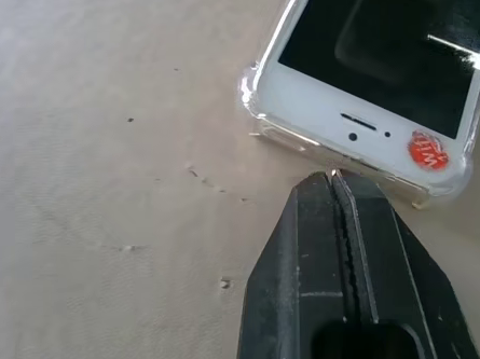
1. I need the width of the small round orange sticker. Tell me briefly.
1.1 centimetres, roughly.
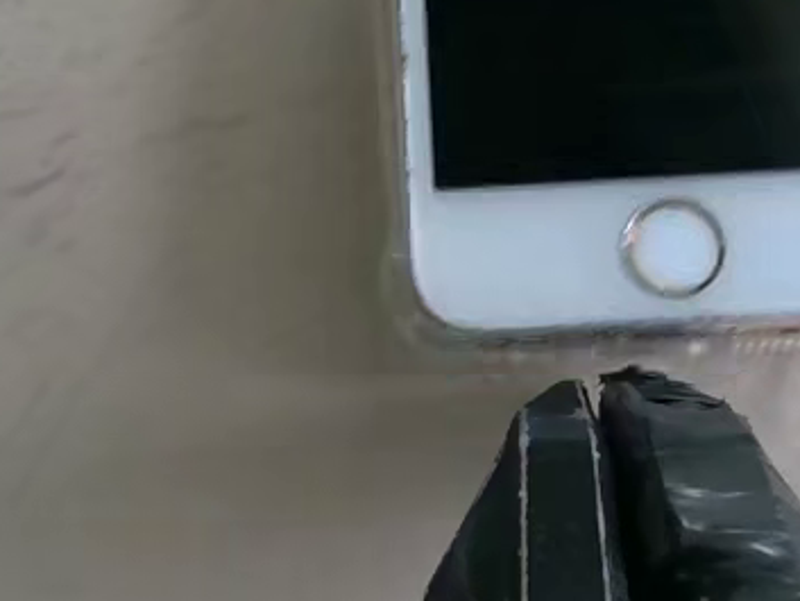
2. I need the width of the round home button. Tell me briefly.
1.1 centimetres, roughly.
